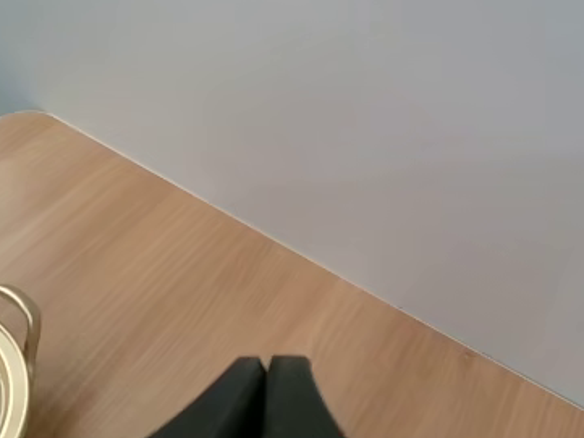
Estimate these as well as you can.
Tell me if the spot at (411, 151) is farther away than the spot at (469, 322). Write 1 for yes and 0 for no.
0
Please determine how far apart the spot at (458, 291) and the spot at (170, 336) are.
24.3 centimetres
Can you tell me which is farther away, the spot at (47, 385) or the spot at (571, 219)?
the spot at (47, 385)
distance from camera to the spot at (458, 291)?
50.0 centimetres
